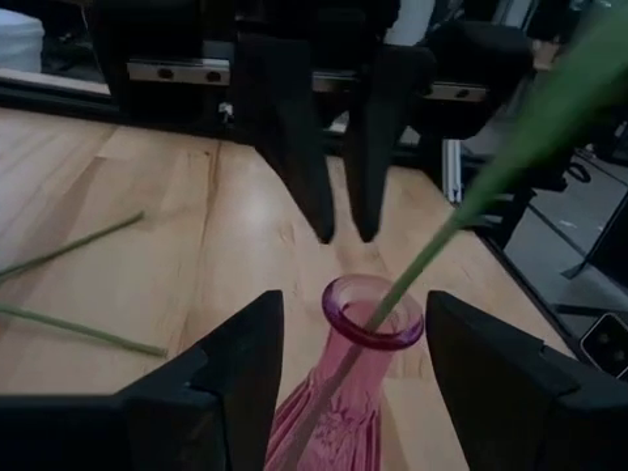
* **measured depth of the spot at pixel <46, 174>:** 453 millimeters
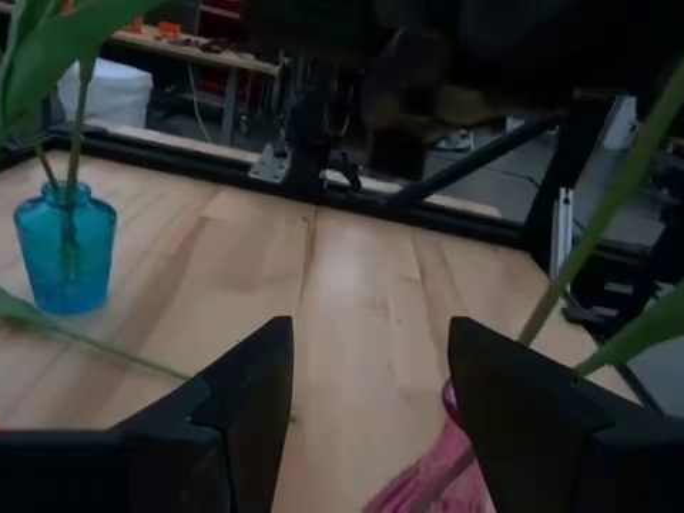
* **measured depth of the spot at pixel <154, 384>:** 325 millimeters
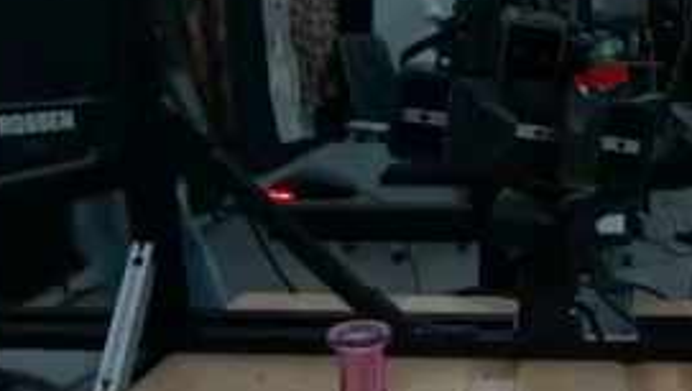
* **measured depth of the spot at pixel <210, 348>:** 799 millimeters
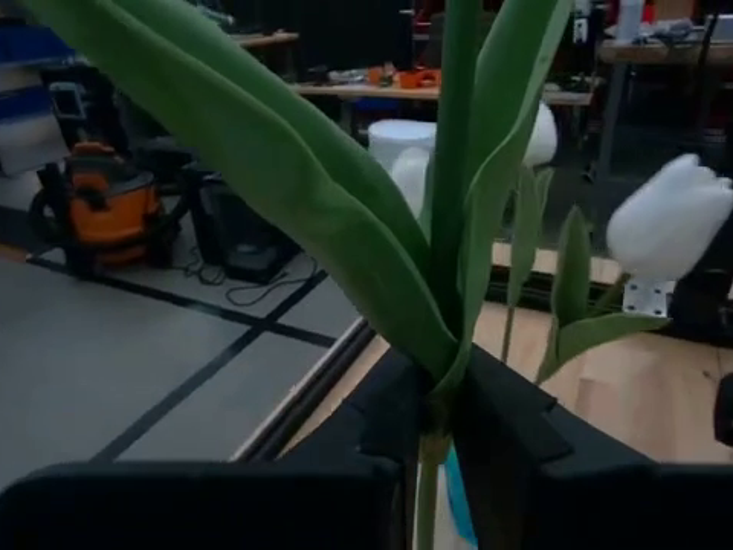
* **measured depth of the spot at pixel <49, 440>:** 1649 millimeters
